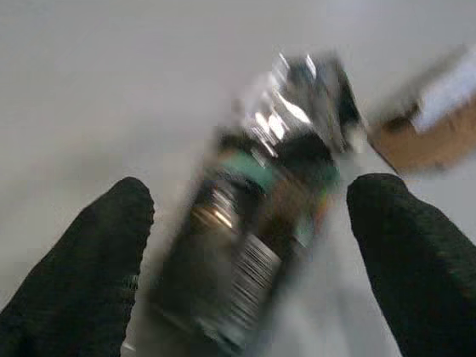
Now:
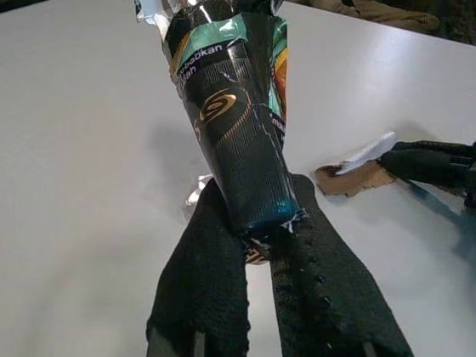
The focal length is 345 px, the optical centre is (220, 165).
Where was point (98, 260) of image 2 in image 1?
out of view
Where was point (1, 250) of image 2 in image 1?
out of view
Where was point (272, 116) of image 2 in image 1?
on the gripper
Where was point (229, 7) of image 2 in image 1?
moved
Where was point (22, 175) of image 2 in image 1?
out of view
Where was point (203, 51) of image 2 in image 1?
moved
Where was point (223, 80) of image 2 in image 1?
moved
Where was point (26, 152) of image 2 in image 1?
out of view
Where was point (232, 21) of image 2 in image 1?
moved
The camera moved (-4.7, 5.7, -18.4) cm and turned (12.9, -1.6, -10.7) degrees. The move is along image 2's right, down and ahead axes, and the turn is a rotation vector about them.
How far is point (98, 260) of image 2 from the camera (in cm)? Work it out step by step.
In image 1: out of view, so can't triangulate
Estimated depth ≈ 23.1 cm
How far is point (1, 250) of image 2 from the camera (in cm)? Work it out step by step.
In image 1: out of view, so can't triangulate
Estimated depth ≈ 23.2 cm
